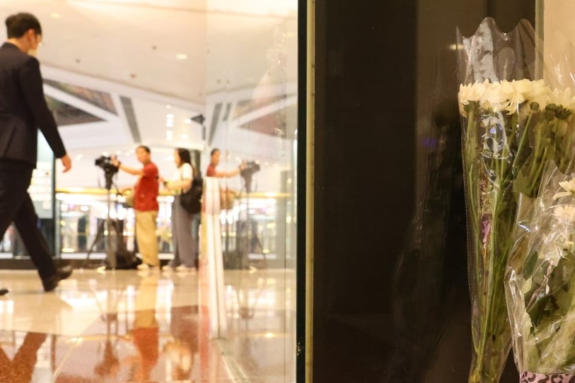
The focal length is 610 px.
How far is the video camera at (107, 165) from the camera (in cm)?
818.0
